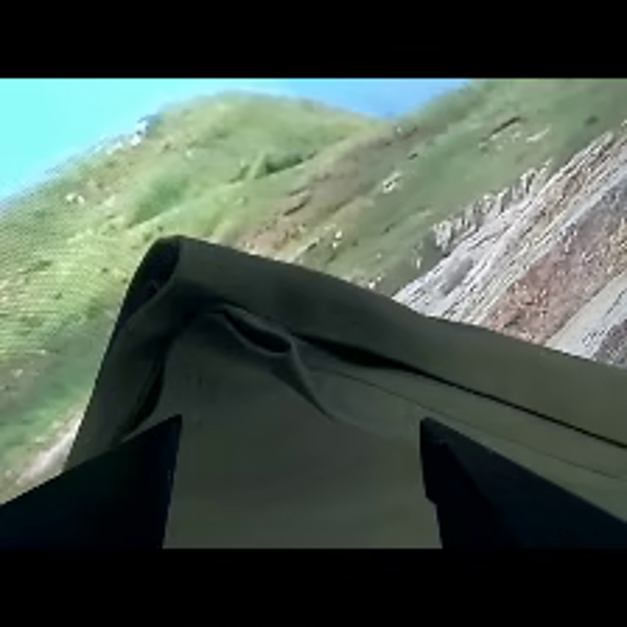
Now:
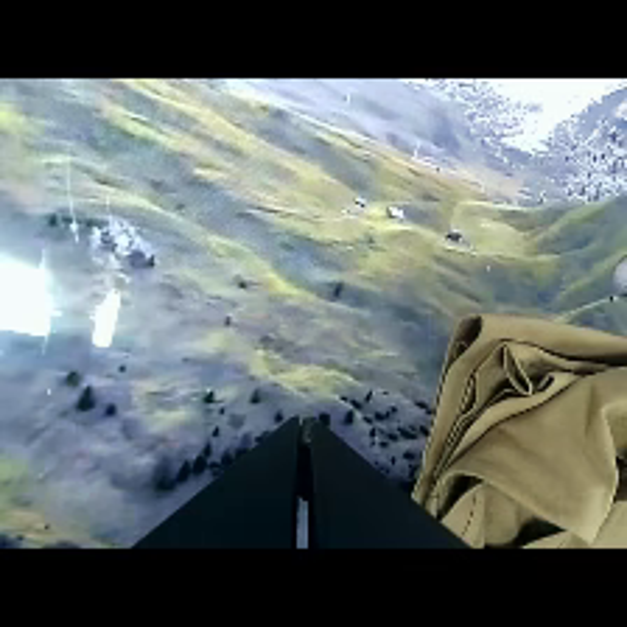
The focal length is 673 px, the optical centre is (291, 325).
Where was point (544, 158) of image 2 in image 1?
out of view
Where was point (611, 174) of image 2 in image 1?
out of view
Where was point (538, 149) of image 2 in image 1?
out of view
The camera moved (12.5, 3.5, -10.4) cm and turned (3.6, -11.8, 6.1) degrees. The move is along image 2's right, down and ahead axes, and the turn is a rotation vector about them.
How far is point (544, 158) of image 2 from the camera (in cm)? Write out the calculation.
Match in image 1: out of view, so can't triangulate
Estimated depth ≈ 42.0 cm
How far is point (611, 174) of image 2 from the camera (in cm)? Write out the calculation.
Match in image 1: out of view, so can't triangulate
Estimated depth ≈ 43.6 cm
